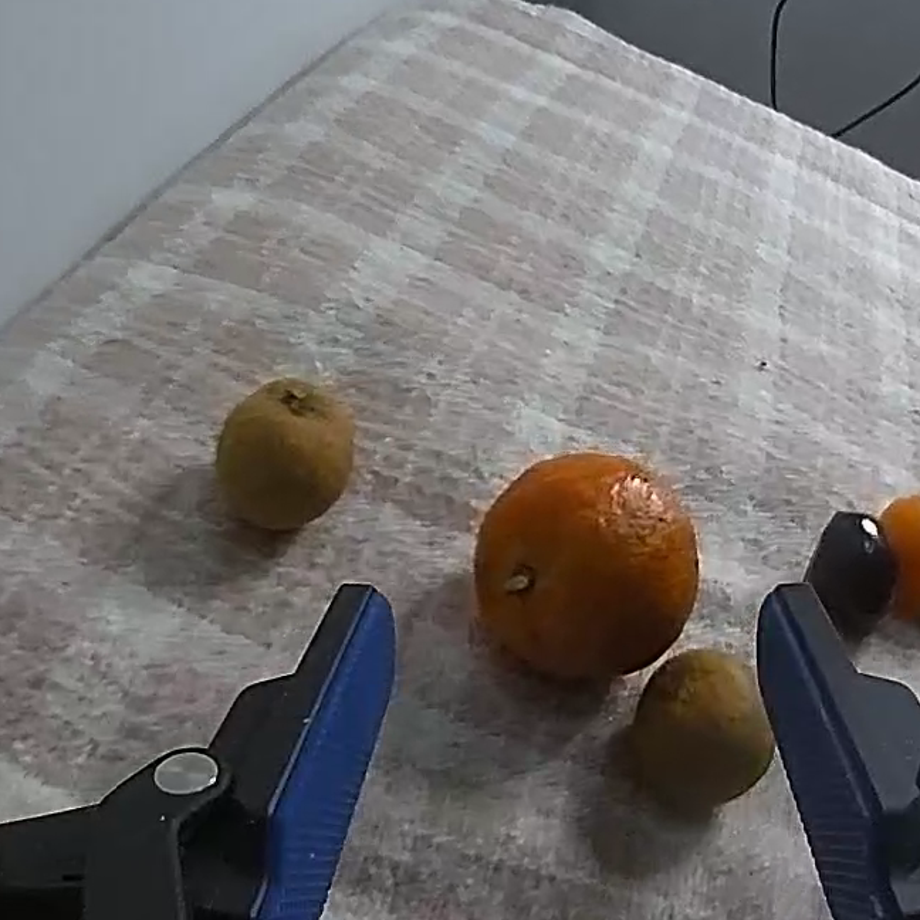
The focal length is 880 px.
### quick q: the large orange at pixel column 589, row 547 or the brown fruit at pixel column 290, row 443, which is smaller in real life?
brown fruit

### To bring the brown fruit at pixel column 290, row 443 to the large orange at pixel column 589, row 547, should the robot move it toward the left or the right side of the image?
right

